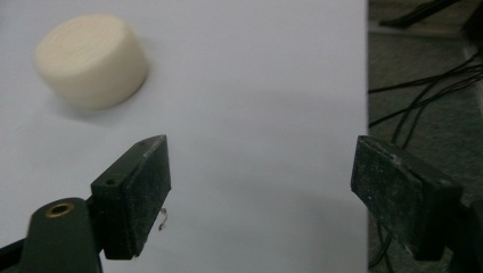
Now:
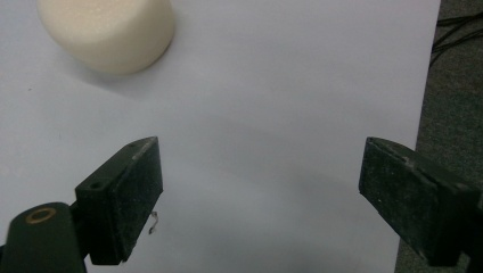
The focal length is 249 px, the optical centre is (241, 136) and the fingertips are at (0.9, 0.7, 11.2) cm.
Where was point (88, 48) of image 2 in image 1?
[68, 80]
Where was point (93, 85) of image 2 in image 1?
[74, 121]
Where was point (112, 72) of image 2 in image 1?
[91, 106]
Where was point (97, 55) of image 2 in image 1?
[76, 86]
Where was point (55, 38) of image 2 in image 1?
[42, 76]
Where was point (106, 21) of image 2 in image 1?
[87, 58]
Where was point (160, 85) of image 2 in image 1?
[133, 114]
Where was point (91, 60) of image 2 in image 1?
[73, 94]
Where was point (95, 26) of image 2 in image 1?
[77, 63]
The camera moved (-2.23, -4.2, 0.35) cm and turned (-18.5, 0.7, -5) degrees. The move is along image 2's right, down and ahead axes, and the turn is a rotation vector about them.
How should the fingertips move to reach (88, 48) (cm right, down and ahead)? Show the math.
In image 1: (68, 80)
Lens distortion: small
With the camera's turn undone = (68, 80) rotated by (18.5, -0.7, 5) degrees = (47, -34)
Parallax in y = -34 - 48 = -82 px
Pixels from centre = -34 - 136 = -170 px
Depth = (focal length * move down - pixels from centre * move ahead) / parallax = (249 * (-4.2) - (-170) * 0.35) / (-82) = (-1045.8 - (-59.5)) / (-82) = -986.3 / (-82) = 12.0 cm
Right of the camera = (x - centre x) * depth / focal length = (88 - 241) * 12.0 / 249 = -7.4 cm
Down from the camera = (y - centre y) * depth / focal length = (48 - 136) * 12.0 / 249 = -4.2 cm
From the fingertips = (right, down, depth) - fingertips = (-7.4, -4.2, 12.0) - (0.9, 0.7, 11.2) = (-8.3, -4.9, 0.8) cm
If I closed now, would that point be between the fingertips? no
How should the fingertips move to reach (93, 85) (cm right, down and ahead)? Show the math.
In image 1: (74, 121)
Lens distortion: small
With the camera's turn undone = (74, 121) rotated by (18.5, -0.7, 5) degrees = (61, 18)
Parallax in y = 18 - 85 = -67 px
Pixels from centre = 18 - 136 = -118 px
Depth = (focal length * move down - pixels from centre * move ahead) / parallax = (249 * (-4.2) - (-118) * 0.35) / (-67) = (-1045.8 - (-41.3)) / (-67) = -1004.5 / (-67) = 15.0 cm
Right of the camera = (x - centre x) * depth / focal length = (93 - 241) * 15.0 / 249 = -8.9 cm
Down from the camera = (y - centre y) * depth / focal length = (85 - 136) * 15.0 / 249 = -3.1 cm
From the fingertips = (right, down, depth) - fingertips = (-8.9, -3.1, 15.0) - (0.9, 0.7, 11.2) = (-9.8, -3.8, 3.8) cm
If I closed now, would that point be between the fingertips? no
